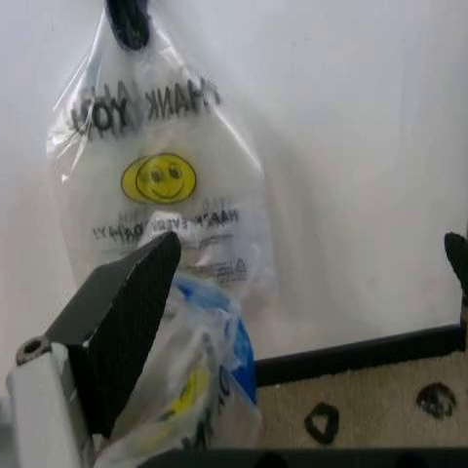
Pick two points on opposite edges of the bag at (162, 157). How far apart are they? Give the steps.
Physical size ≈ 30.5 cm
Endpoints: (52, 170), (251, 147)
Size in the image = sqrt((251 - 52)^2 + (170 - 147)^2) = 200 px
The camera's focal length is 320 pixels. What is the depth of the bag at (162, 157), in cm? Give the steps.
Distance from the camera = focal length * physical size / size in the image = 320 * 30.5 / 200 = 48.8 cm
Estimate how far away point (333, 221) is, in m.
0.561
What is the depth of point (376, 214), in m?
0.559
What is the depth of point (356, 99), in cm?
49.8
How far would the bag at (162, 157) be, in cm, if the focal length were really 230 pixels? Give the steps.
Distance from the camera = focal length * physical size / size in the image = 230 * 30.5 / 200 = 35.1 cm
